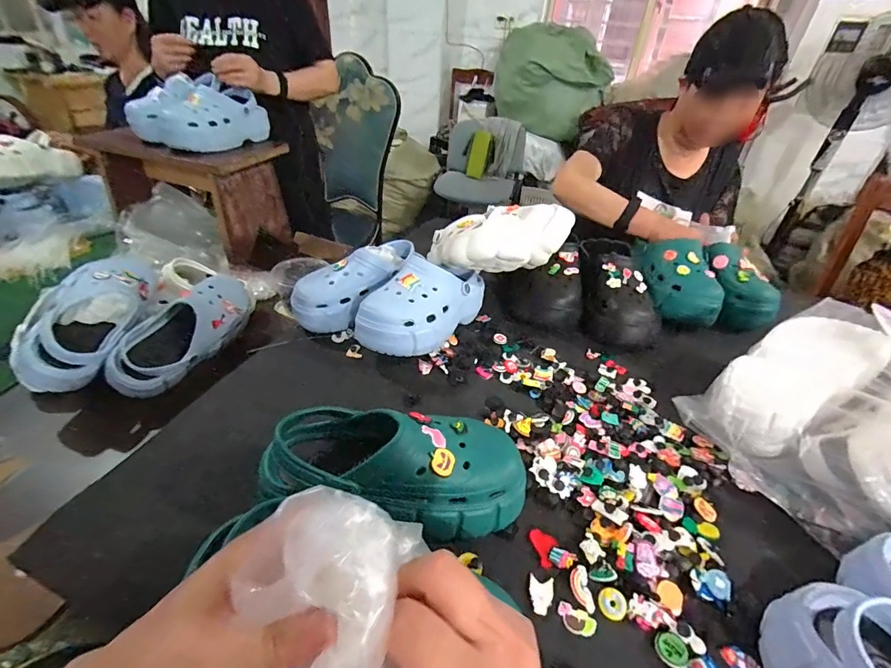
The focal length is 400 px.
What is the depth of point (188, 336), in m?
0.641
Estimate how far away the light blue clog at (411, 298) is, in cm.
65.4
